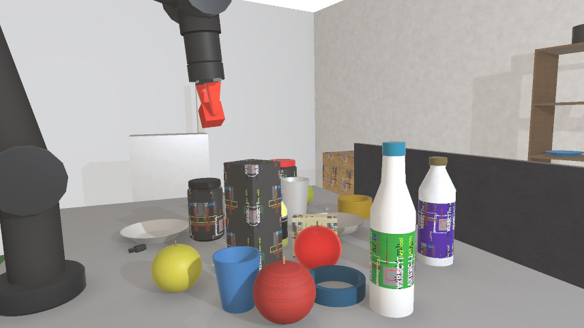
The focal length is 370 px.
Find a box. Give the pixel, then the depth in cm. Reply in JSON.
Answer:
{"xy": [254, 206], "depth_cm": 57.5}

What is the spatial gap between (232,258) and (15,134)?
13.58 inches

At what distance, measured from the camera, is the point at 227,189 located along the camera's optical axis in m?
0.610

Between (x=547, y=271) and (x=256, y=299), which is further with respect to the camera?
(x=547, y=271)

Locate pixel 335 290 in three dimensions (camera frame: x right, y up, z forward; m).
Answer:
(0.061, -0.178, 0.517)

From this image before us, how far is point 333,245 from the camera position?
61.4 cm

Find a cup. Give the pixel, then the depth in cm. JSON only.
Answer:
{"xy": [295, 196], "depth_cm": 89.8}

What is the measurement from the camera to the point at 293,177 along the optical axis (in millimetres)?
962

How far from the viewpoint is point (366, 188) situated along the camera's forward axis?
1441 millimetres

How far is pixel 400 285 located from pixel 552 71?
230.3 centimetres

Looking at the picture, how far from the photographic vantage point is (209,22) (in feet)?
2.136

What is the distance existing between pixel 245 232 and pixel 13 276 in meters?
0.335

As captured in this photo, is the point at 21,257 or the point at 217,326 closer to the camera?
the point at 217,326

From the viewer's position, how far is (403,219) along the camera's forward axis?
0.471 meters

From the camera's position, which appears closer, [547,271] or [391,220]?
[391,220]

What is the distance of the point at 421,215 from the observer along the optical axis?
2.166 feet

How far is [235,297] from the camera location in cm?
49.8

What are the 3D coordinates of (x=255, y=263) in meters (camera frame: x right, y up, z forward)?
(-0.050, -0.136, 0.502)

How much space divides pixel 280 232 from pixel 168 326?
0.227m

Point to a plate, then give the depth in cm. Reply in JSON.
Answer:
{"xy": [155, 230], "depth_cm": 87.7}
